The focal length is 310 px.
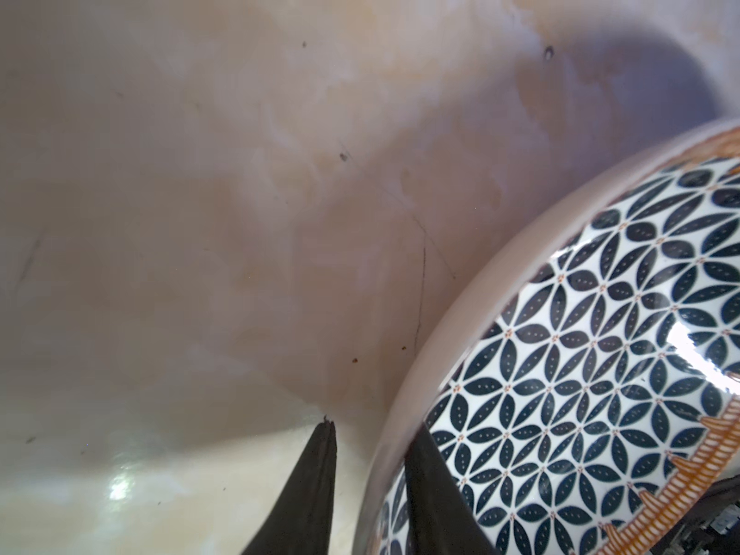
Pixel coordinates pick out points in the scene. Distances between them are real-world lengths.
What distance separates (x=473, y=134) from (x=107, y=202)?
0.092m

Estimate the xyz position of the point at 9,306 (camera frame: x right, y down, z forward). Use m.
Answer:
(-0.078, 0.006, 0.066)

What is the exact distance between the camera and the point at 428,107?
3.19 inches

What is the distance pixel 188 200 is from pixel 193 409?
57mm

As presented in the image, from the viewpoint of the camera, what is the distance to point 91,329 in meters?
0.074

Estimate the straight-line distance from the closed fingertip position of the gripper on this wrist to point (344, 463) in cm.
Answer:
3.2

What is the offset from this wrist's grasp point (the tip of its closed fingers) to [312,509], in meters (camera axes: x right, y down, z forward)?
(-0.010, -0.003, -0.031)

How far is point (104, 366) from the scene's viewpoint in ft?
0.256

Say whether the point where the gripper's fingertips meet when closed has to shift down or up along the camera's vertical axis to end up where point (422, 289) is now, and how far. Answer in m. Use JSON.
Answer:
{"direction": "up", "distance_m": 0.044}

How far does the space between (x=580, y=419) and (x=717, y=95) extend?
0.449 feet

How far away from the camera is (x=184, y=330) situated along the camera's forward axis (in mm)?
82

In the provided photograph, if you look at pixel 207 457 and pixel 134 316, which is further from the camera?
pixel 207 457

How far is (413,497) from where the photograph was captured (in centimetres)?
7.3

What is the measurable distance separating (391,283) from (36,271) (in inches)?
3.36

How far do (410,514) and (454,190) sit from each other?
0.265 ft

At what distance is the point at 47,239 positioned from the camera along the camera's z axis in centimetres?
6.4

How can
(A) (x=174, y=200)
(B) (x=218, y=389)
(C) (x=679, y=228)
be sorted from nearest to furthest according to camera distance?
(A) (x=174, y=200) → (B) (x=218, y=389) → (C) (x=679, y=228)

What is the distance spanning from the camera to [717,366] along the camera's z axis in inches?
6.06

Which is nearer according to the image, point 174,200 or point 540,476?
point 174,200

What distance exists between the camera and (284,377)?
3.85 inches

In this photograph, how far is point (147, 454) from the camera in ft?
0.299

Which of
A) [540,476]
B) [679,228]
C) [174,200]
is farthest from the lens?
[540,476]

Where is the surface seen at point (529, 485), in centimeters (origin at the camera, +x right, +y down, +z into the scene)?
(7.8, 9.5, 15.6)

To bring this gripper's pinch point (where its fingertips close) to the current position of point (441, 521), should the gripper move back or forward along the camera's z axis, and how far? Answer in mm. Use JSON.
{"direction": "back", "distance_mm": 34}

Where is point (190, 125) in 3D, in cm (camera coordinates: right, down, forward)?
(-3.9, -3.1, 6.6)

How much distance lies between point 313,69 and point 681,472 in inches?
9.27

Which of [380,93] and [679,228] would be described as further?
[679,228]
